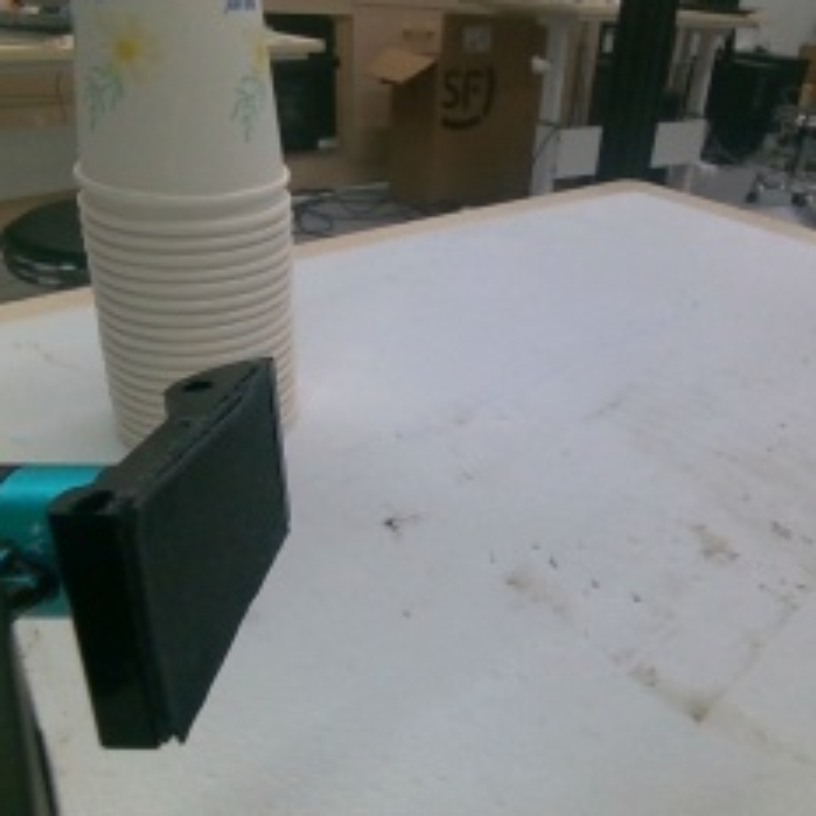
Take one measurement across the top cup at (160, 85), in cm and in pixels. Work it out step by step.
Physical span: about 5.8 cm
Edge pixels: (78, 85), (271, 85)
Apparent span = 271 - 78 = 193 px
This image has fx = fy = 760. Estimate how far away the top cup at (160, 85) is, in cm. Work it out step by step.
Depth = focal length * physical span / apparent span = 760 * 5.8 / 193 = 22.8 cm
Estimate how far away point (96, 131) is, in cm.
23.7
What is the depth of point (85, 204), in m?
0.253
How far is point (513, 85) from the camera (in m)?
2.677
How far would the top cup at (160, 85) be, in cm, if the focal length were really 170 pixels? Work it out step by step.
Depth = focal length * physical span / apparent span = 170 * 5.8 / 193 = 5.1 cm
